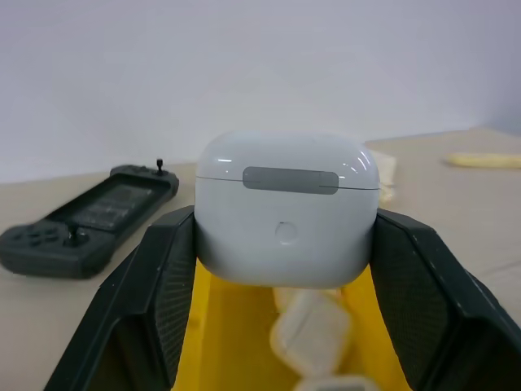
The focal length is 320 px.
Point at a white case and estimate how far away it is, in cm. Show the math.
Pixel: (286, 203)
Endpoints: (195, 205), (375, 213)
Apparent span = √((375 - 195)² + (213 - 205)²) = 180 px
Physical span ≈ 5.0 cm
Depth = focal length × physical span / apparent span = 320 × 5.0 / 180 = 8.9 cm
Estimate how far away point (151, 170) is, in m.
0.52
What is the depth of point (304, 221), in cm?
8.6
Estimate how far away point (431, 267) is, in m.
0.06
